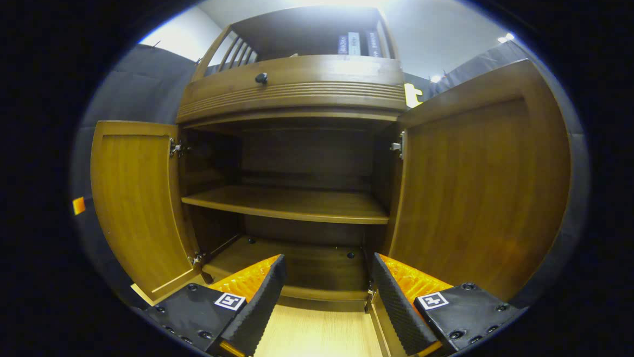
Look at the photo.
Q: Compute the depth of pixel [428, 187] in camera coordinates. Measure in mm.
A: 184
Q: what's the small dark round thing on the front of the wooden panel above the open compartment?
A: It's a knob, the sort used to pull a drawer open.
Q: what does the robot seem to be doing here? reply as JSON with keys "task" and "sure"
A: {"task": "working at an open wooden cabinet, maybe opening or closing its doors or placing something inside", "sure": false}
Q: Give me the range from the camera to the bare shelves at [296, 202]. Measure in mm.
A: 429
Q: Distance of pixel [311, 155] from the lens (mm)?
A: 656
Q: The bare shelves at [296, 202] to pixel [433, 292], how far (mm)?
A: 384
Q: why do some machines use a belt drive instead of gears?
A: Belts run quietly, absorb shock and can link shafts that are far apart without lubrication.
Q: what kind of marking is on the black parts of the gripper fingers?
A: Each one has a square black-and-white marker that looks like a fiducial tag.
